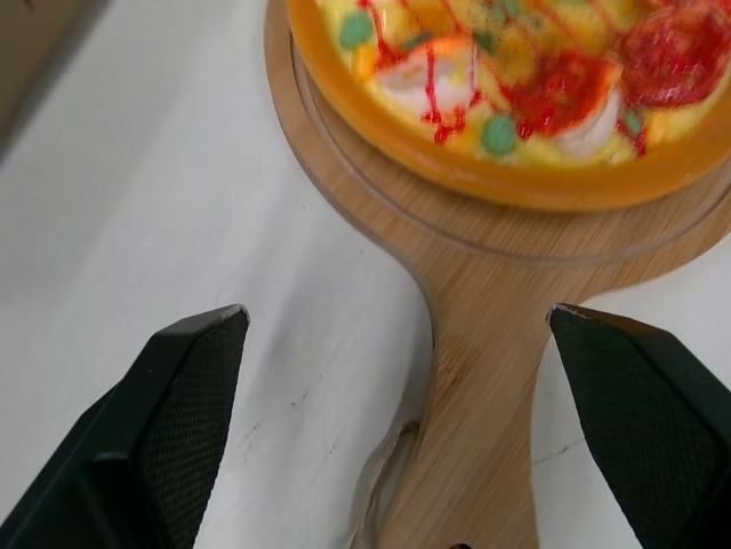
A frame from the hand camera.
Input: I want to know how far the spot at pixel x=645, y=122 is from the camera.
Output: The depth is 5.4 inches.
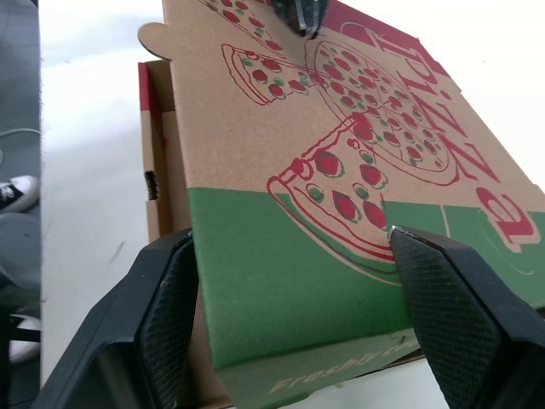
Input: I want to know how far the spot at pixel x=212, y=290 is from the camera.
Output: The depth is 2.9 inches.
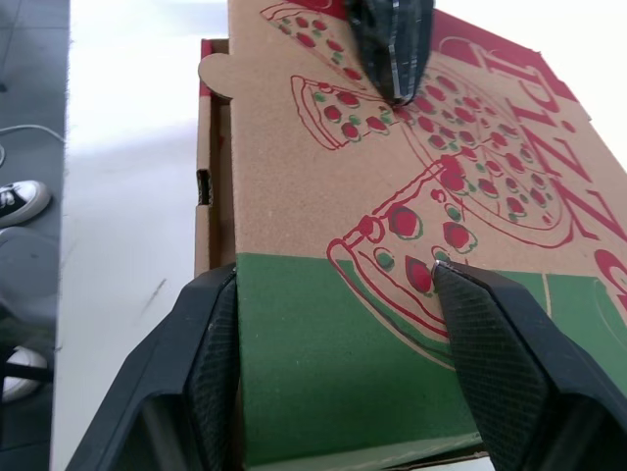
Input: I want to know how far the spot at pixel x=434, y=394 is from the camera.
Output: The depth is 3.5 inches.
